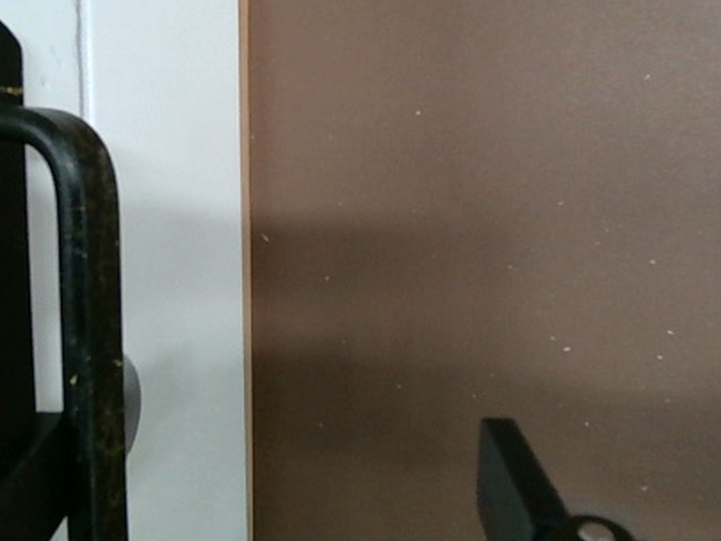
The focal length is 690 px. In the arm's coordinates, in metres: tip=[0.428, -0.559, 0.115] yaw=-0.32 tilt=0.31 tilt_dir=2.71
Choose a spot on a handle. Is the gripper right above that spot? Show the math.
Handle: at (93, 294)
Going straight down, the gripper lands at: (387, 329)
Offset right in the picture ≈ -0.025 m
Offset up in the picture ≈ 0.044 m
Picture right, in the arm's axes = (cos(yaw), sin(yaw)) = (cos(-0.32), sin(-0.32)) = (0.949, -0.315)
Picture up, in the arm's axes = (-sin(yaw), cos(yaw)) = (0.315, 0.949)
Move = offset right · picture right + offset up · picture up = -0.025 · (0.949, -0.315) + 0.044 · (0.315, 0.949) = (-0.010, 0.050) m
Target = tip + move = (0.428, -0.559) + (-0.010, 0.050) = (0.418, -0.509) m
Length of the move = √((-0.010)² + 0.050²) = 0.051 m
Lined up (within 0.02 m)? 0.051 ≥ 0.02, so no
